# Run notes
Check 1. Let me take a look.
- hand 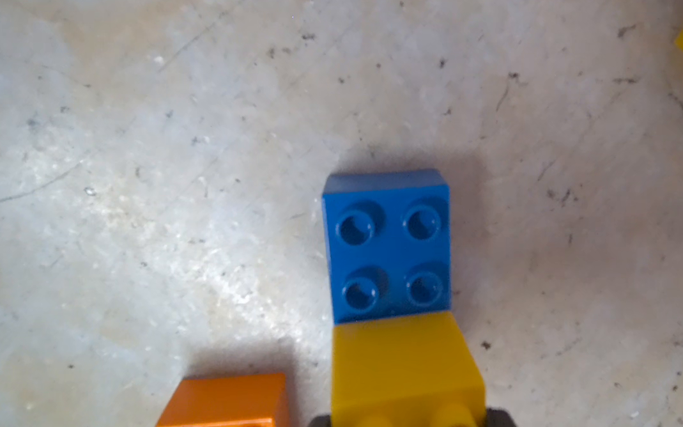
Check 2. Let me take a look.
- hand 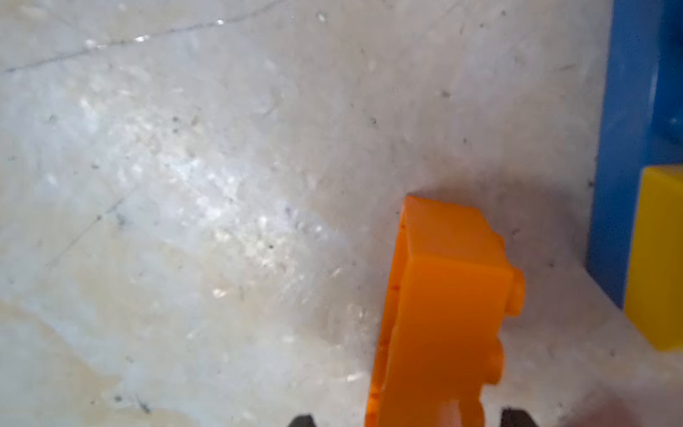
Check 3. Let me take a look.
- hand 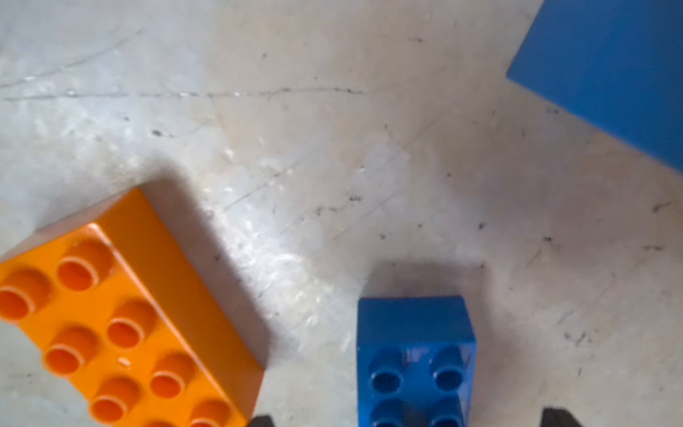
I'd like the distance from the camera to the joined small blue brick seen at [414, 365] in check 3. ~4.4 in
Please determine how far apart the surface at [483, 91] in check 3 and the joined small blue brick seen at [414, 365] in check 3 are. ~2.7 in
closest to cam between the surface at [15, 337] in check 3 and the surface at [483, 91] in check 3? the surface at [483, 91] in check 3
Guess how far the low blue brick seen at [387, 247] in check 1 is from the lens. ~4.2 in
